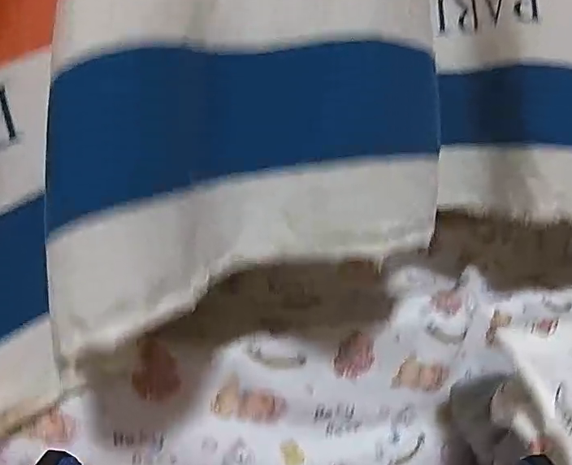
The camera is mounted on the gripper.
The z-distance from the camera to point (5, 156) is 235 millimeters.
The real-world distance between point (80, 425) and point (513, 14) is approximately 396 millimeters.
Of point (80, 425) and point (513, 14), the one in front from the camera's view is point (80, 425).
